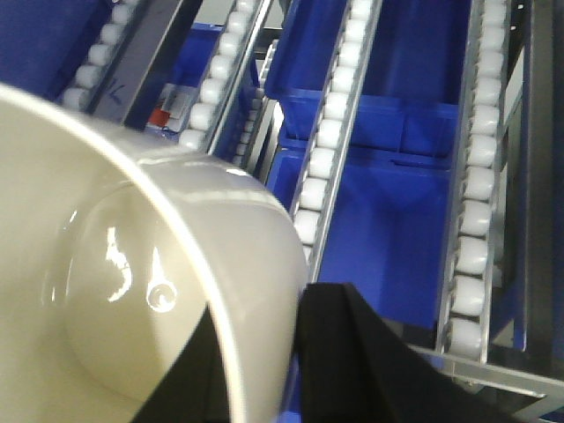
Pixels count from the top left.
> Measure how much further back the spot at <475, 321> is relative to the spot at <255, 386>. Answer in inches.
11.9 inches
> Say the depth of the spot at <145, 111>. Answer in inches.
19.9 inches
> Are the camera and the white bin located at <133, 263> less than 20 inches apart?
yes
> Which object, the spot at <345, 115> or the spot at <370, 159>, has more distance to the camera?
the spot at <370, 159>
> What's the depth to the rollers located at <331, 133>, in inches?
18.1 inches
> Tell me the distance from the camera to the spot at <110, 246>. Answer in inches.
6.6 inches
